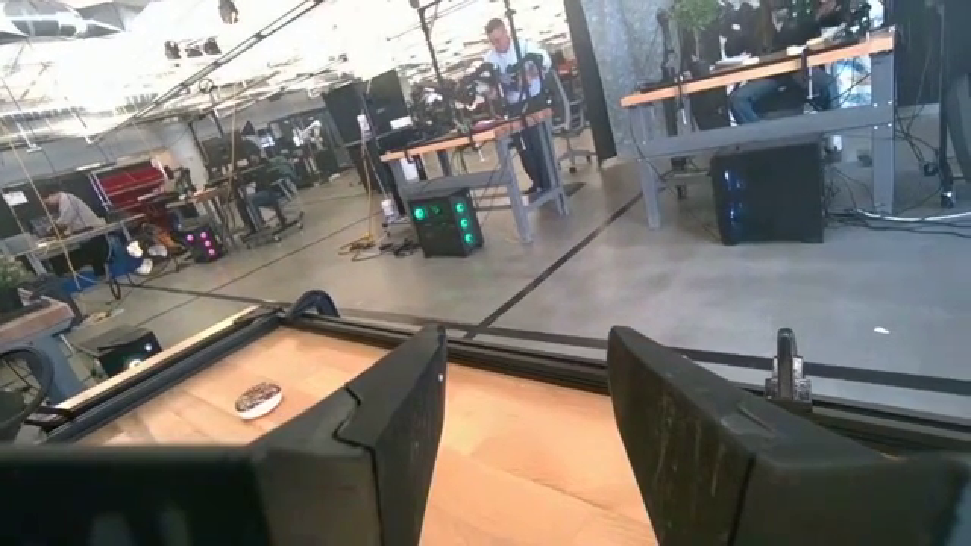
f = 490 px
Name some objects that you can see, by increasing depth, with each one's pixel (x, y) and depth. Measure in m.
1. wooden workbench: [521, 461]; 0.353 m
2. brown and white donut: [260, 399]; 0.543 m
3. black computer tower: [766, 191]; 2.534 m
4. black computer tower: [445, 223]; 3.788 m
5. wooden workbench: [44, 249]; 4.204 m
6. wooden workbench: [211, 200]; 5.057 m
7. office chair: [287, 188]; 5.179 m

